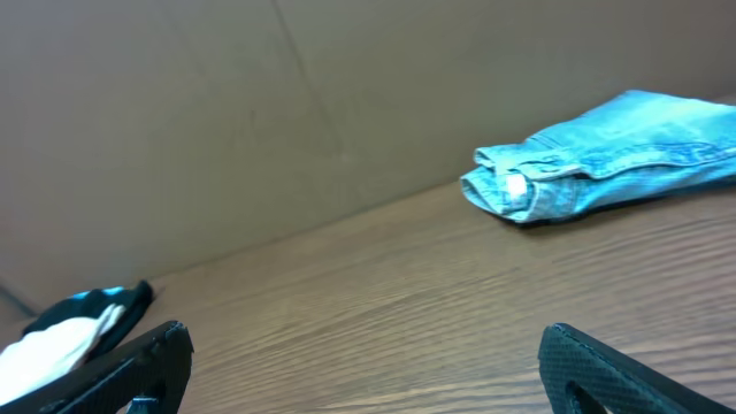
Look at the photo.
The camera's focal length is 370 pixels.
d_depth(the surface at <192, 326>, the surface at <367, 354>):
18 centimetres
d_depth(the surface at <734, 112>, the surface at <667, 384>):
33 centimetres
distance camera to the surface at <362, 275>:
48 centimetres
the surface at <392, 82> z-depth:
54 centimetres
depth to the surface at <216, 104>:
57 centimetres
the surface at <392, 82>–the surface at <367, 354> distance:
38 centimetres
